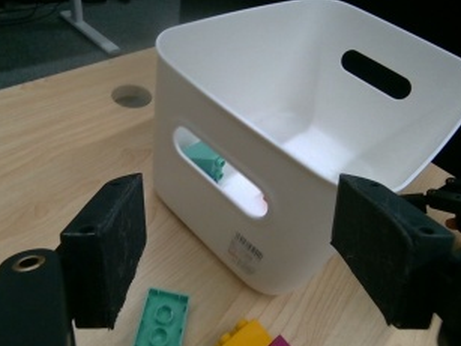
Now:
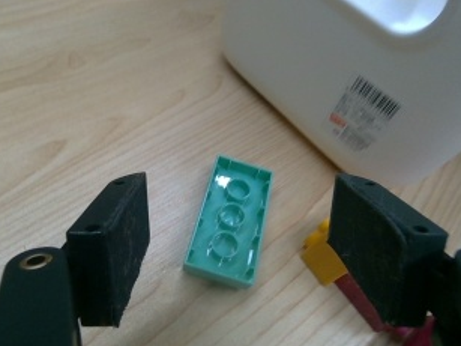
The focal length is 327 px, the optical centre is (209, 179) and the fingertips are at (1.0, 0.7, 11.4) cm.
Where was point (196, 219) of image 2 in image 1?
[133, 342]
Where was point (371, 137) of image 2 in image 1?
[254, 268]
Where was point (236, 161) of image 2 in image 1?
[163, 290]
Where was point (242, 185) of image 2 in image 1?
[167, 309]
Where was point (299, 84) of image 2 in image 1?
[206, 226]
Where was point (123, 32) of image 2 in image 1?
[78, 177]
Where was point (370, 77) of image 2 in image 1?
[243, 234]
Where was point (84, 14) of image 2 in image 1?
[47, 164]
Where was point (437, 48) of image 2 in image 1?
[272, 229]
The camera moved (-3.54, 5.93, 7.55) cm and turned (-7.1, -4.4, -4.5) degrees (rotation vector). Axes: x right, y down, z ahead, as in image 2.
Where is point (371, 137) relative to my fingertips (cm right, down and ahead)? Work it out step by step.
In image 1: (254, 268)
Lens distortion: small
With the camera's turn undone = (254, 268) rotated by (7.1, 4.4, 4.5) degrees = (273, 231)
Shift in x = 273 - 371 = -98 px
Pixels from centre = 273 - 209 = 64 px
Depth = (focal length * move right - pixels from centre * move ahead) / shift = (327 * (-3.54) - 64 * 7.55) / (-98) = (-1157.58 - 483.2) / (-98) = -1640.78 / (-98) = 16.7 cm
Right of the camera = (x - centre x) * depth / focal length = (371 - 209) * 16.7 / 327 = 8.3 cm
Down from the camera = (y - centre y) * depth / focal length = (137 - 179) * 16.7 / 327 = -2.1 cm
Offset = (right, down, depth) - fingertips = (8.3, -2.1, 16.7) - (1.0, 0.7, 11.4) = (7.3, -2.8, 5.3) cm
Between the fingers? no
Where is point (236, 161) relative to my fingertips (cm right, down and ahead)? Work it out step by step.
In image 1: (163, 290)
Lens distortion: small
With the camera's turn undone = (163, 290) rotated by (7.1, 4.4, 4.5) degrees = (183, 243)
Shift in y = 243 - 161 = 82 px
Pixels from centre = 243 - 179 = 64 px
Depth = (focal length * move down - pixels from centre * move ahead) / shift = (327 * 5.93 - 64 * 7.55) / 82 = (1939.11 - 483.2) / 82 = 1455.91 / 82 = 17.8 cm
Right of the camera = (x - centre x) * depth / focal length = (236 - 209) * 17.8 / 327 = 1.5 cm
Down from the camera = (y - centre y) * depth / focal length = (161 - 179) * 17.8 / 327 = -1.0 cm
Offset = (right, down, depth) - fingertips = (1.5, -1.0, 17.8) - (1.0, 0.7, 11.4) = (0.5, -1.7, 6.4) cm
Between the fingers? no
